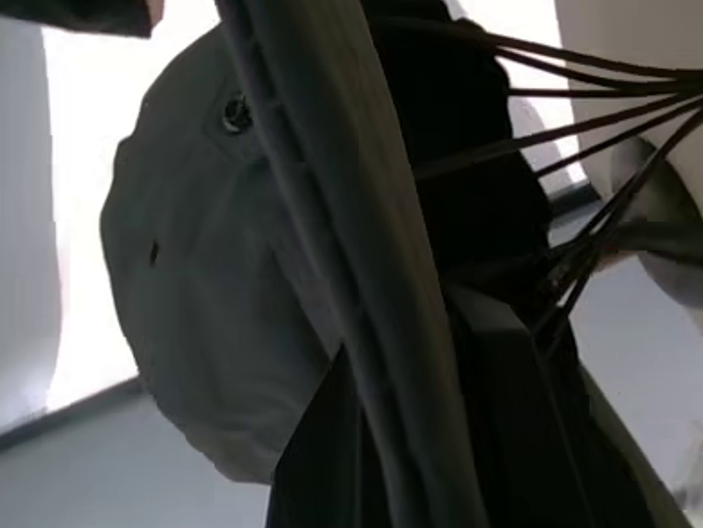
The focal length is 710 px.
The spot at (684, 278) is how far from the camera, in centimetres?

56.6

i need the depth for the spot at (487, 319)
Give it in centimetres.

7.8

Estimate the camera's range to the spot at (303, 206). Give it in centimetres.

6.3

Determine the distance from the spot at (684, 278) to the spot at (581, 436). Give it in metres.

0.555

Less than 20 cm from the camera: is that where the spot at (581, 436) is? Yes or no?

yes

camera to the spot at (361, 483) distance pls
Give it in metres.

0.064

